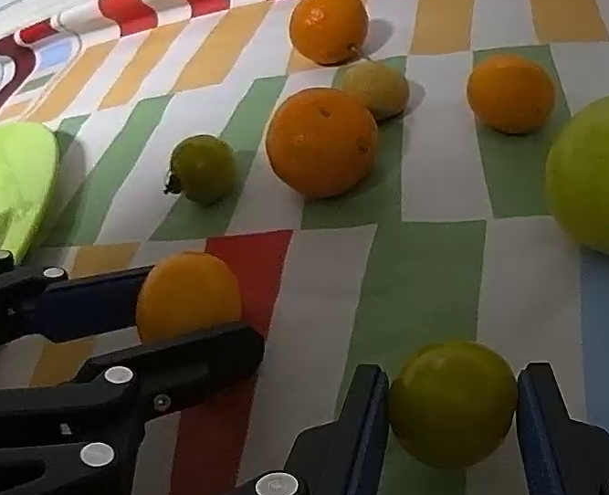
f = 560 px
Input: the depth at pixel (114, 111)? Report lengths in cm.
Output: Approximately 32.8 centimeters
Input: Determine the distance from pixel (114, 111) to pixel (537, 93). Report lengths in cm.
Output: Approximately 24.8 centimeters
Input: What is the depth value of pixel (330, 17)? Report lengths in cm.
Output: Approximately 26.1 centimeters
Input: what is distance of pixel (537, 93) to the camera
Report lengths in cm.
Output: Approximately 18.9 centimeters
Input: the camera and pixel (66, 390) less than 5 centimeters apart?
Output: No
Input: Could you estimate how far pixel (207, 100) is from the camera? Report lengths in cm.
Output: Approximately 29.8 centimeters
